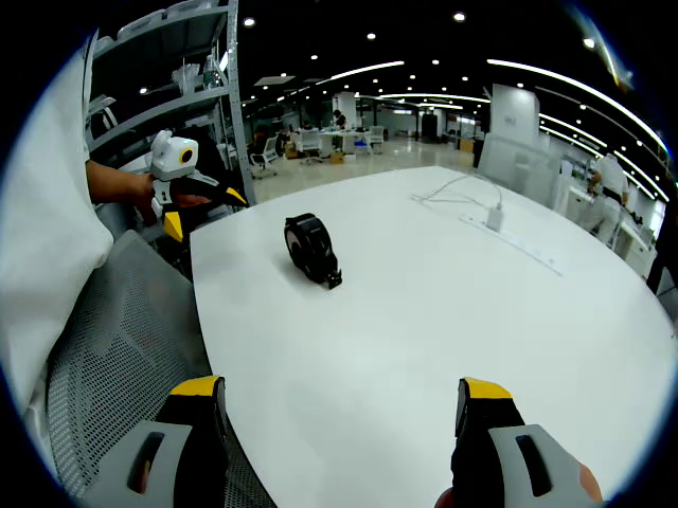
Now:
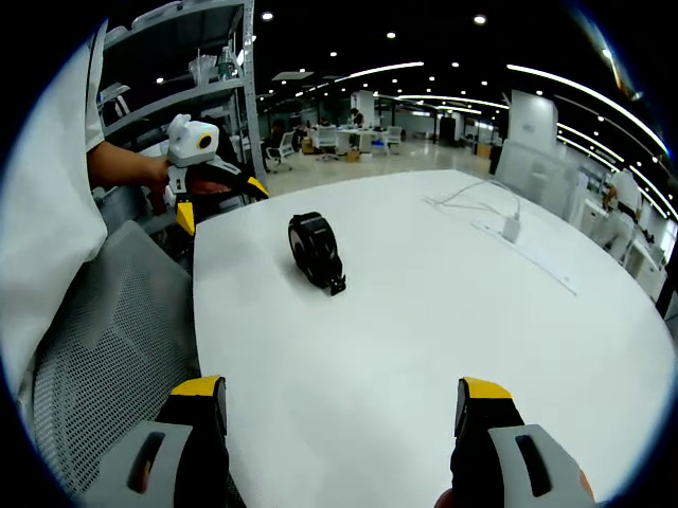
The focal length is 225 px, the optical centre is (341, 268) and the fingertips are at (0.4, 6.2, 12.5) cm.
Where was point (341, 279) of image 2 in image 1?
[337, 273]
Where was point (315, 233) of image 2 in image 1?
[311, 232]
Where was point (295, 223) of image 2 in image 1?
[291, 224]
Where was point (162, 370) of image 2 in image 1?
[170, 374]
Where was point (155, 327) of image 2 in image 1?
[161, 332]
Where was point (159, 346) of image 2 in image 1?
[166, 350]
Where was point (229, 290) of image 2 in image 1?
[228, 291]
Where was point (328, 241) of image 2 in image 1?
[324, 239]
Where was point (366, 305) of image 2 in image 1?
[362, 302]
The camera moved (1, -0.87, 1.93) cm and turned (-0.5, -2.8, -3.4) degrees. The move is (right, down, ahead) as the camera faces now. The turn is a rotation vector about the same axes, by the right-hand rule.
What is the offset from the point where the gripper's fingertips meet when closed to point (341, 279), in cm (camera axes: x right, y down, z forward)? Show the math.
Same point in image 1: (337, 273)
Lens distortion: small
Corrected for the turn = (337, 273) rotated by (0.5, 2.8, 3.4) degrees = (348, 271)
Disparity in y = 271 - 279 = -8 px, too small to triangulate
Depth by eye ≈ 29.2 cm
Right of the camera = (x - centre x) * depth / focal length = (341 - 341) * 29.2 / 225 = 0.0 cm
Down from the camera = (y - centre y) * depth / focal length = (279 - 268) * 29.2 / 225 = 1.4 cm
From the fingertips = (right, down, depth) - fingertips = (0.0, 1.4, 29.2) - (0.4, 6.2, 12.5) = (-0.4, -4.8, 16.7) cm
Between the fingers? no
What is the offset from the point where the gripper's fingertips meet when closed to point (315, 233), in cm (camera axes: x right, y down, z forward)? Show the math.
Same point in image 1: (311, 232)
Lens distortion: small
Corrected for the turn = (311, 232) rotated by (0.5, 2.8, 3.4) degrees = (324, 229)
Disparity in x = 324 - 315 = 9 px, too small to triangulate
Depth by eye ≈ 27.8 cm
Right of the camera = (x - centre x) * depth / focal length = (315 - 341) * 27.8 / 225 = -3.2 cm
Down from the camera = (y - centre y) * depth / focal length = (233 - 268) * 27.8 / 225 = -4.3 cm
From the fingertips = (right, down, depth) - fingertips = (-3.2, -4.3, 27.8) - (0.4, 6.2, 12.5) = (-3.6, -10.5, 15.3) cm
Between the fingers? no
